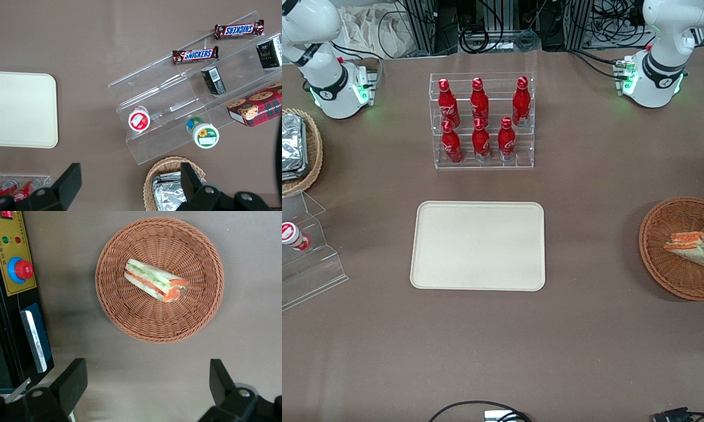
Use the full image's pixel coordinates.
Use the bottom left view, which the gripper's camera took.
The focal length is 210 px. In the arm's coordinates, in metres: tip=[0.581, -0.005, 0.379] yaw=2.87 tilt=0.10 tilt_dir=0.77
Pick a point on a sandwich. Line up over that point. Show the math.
Sandwich: at (156, 280)
Going straight down, the gripper lands at: (165, 288)
Offset right in the picture ~ -0.019 m
Offset up in the picture ~ 0.013 m
Picture right, in the arm's axes = (cos(yaw), sin(yaw)) = (cos(2.87), sin(2.87)) = (-0.963, 0.268)
Picture up, in the arm's axes = (-sin(yaw), cos(yaw)) = (-0.268, -0.963)
Move = offset right * picture right + offset up * picture up = -0.019 * (-0.963, 0.268) + 0.013 * (-0.268, -0.963) = (0.015, -0.018) m
New position = tip + move = (0.581, -0.005) + (0.015, -0.018) = (0.596, -0.023) m
Length of the move = sqrt(0.015**2 + (-0.018)**2) = 0.023 m
Lined up to begin with (within 0.02 m)? 0.023 >= 0.02, so no
